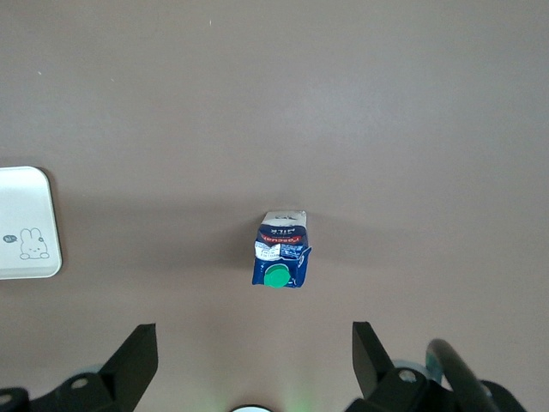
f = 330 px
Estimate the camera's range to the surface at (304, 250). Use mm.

about 436 millimetres

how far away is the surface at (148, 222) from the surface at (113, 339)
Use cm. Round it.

about 27 centimetres

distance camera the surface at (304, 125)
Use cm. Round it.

about 59 centimetres

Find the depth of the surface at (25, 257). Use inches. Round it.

about 26 inches

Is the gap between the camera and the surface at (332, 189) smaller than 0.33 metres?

no

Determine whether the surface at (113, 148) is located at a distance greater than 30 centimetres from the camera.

yes

